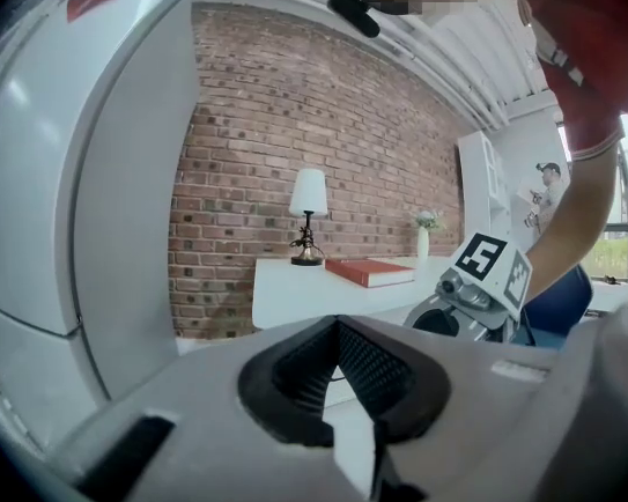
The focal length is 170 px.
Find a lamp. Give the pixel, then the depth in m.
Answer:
[308,199], 0.636 m

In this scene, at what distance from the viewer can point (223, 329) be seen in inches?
29.93

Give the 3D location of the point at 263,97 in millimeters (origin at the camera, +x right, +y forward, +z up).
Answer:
(-280, 695, 778)

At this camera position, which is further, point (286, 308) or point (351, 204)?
point (351, 204)

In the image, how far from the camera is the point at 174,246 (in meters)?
0.661

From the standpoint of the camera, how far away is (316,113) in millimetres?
798

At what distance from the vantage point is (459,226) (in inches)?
52.84

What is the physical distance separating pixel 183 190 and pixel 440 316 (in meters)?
0.928

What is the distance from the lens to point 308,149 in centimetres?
81.1

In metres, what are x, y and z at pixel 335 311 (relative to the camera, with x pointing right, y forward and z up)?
(0.033, 0.264, -0.094)

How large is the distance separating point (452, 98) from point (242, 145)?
232.3cm

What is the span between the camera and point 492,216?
4.101ft

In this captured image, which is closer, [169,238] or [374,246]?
[169,238]

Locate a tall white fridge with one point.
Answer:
(71,170)

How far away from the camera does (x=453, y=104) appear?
126.9 cm

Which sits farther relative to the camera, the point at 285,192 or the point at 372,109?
the point at 372,109

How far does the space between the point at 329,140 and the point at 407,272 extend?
2.632 feet

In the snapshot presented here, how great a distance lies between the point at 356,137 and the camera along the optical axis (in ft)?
2.929

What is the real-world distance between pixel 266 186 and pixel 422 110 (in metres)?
1.518
